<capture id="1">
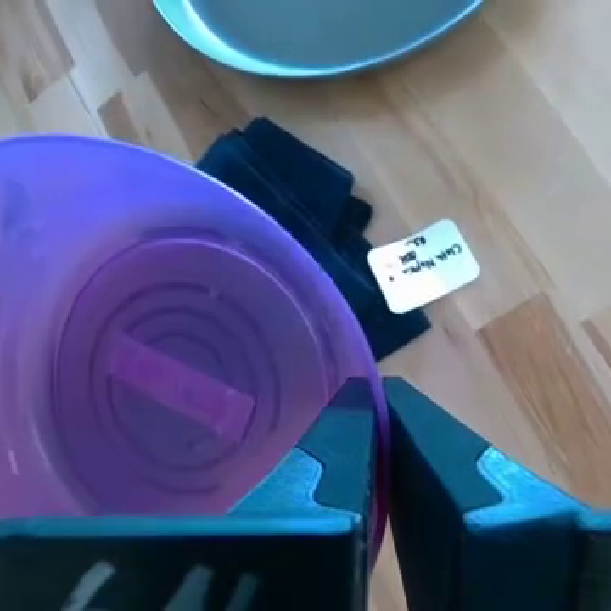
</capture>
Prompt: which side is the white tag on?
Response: Right

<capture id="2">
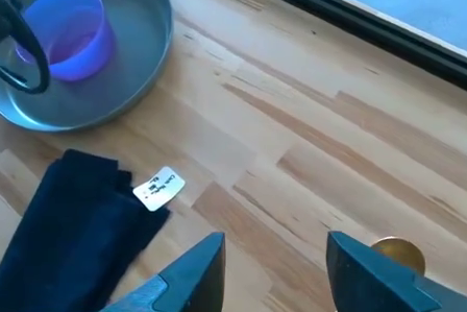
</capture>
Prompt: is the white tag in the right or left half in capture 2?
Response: Left

